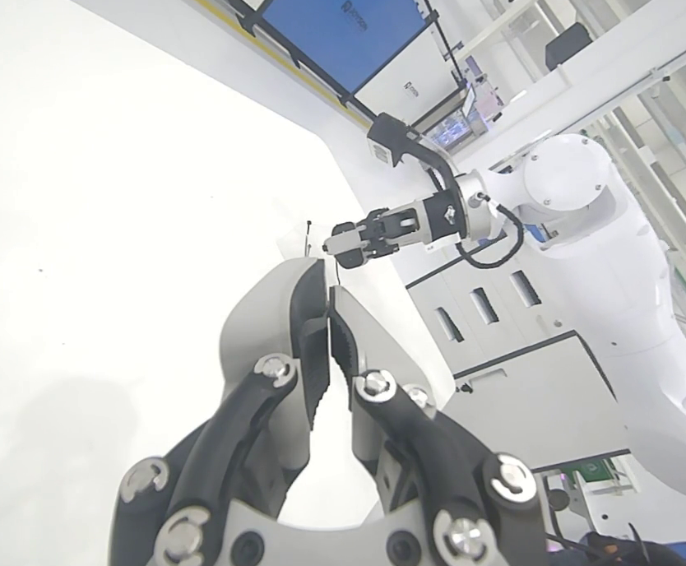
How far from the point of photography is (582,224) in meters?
0.375

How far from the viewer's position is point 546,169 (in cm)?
35.6

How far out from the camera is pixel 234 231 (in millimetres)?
411

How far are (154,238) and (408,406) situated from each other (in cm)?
29.4

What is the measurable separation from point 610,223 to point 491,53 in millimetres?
4614

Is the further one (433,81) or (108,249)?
(433,81)

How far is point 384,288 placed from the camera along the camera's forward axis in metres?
0.692

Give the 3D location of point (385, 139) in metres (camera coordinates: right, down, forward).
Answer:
(0.044, -0.149, 0.396)

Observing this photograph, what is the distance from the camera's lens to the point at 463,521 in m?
0.063

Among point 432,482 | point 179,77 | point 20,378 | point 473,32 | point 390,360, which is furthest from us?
point 473,32

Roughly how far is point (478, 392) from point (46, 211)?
1.720 meters

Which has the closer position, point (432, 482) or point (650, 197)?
point (432, 482)

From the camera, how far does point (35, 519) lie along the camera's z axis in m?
0.168

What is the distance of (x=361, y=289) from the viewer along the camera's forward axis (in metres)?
0.605

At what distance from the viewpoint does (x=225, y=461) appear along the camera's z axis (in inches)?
2.82

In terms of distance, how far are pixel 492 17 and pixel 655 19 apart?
5.571ft

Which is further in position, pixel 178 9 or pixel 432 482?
pixel 178 9

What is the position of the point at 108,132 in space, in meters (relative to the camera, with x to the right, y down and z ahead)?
(-0.211, -0.136, 0.324)

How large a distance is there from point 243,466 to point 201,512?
0.044 ft

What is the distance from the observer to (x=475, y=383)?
1.686 metres

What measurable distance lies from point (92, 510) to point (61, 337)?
0.100 metres

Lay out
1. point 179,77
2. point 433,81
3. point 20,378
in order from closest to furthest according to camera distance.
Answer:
point 20,378
point 179,77
point 433,81

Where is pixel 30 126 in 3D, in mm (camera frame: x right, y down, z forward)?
(-234, -118, 265)
